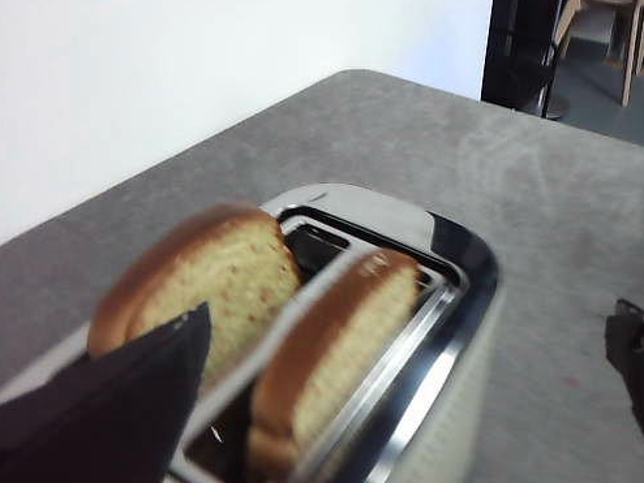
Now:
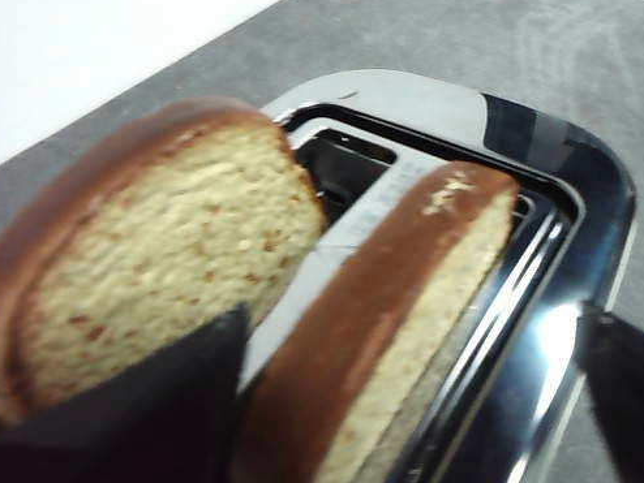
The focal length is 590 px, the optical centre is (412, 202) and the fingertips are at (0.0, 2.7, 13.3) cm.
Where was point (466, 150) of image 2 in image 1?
[394, 241]
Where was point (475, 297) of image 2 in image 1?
[391, 331]
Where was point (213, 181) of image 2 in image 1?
[236, 253]
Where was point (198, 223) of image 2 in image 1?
[225, 278]
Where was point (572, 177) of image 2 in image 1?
[461, 262]
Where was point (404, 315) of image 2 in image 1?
[347, 328]
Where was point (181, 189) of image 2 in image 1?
[219, 256]
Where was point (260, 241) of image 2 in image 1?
[258, 294]
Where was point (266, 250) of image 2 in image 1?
[261, 300]
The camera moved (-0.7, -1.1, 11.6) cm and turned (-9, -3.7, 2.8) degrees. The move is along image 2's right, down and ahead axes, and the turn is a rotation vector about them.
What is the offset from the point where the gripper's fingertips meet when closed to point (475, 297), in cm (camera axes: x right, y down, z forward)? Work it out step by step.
In image 1: (391, 331)
Lens distortion: small
Corrected for the turn = (391, 331) rotated by (9, 3.7, -2.8) degrees = (433, 236)
Shift in y = 236 - 297 = -61 px
Pixels from centre = 236 - 202 = 34 px
Depth = (focal length × move down - pixels from centre × move ahead) / shift = (590 × (-1.1) - 34 × 11.6) / (-61) = (-649 - 394.4) / (-61) = -1043.4 / (-61) = 17.1 cm
Right of the camera = (x - centre x) × depth / focal length = (475 - 412) × 17.1 / 590 = 1.8 cm
Down from the camera = (y - centre y) × depth / focal length = (297 - 202) × 17.1 / 590 = 2.8 cm
Offset = (right, down, depth) - fingertips = (1.8, 2.8, 17.1) - (0.0, 2.7, 13.3) = (1.8, 0.1, 3.8) cm
Is that point where the fingertips would close? no
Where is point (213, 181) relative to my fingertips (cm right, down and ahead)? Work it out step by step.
In image 1: (236, 253)
Lens distortion: small
Corrected for the turn = (236, 253) rotated by (9, 3.7, -2.8) degrees = (278, 168)
Shift in x = 278 - 213 = 65 px
Pixels from centre = 278 - 412 = -134 px
Depth = (focal length × move right - pixels from centre × move ahead) / shift = (590 × (-0.7) - (-134) × 11.6) / 65 = (-413 - (-1554.4)) / 65 = 1141.4 / 65 = 17.6 cm
Right of the camera = (x - centre x) × depth / focal length = (213 - 412) × 17.6 / 590 = -5.9 cm
Down from the camera = (y - centre y) × depth / focal length = (181 - 202) × 17.6 / 590 = -0.6 cm
Offset = (right, down, depth) - fingertips = (-5.9, -0.6, 17.6) - (0.0, 2.7, 13.3) = (-5.9, -3.3, 4.3) cm
Is that point where the fingertips would close? no
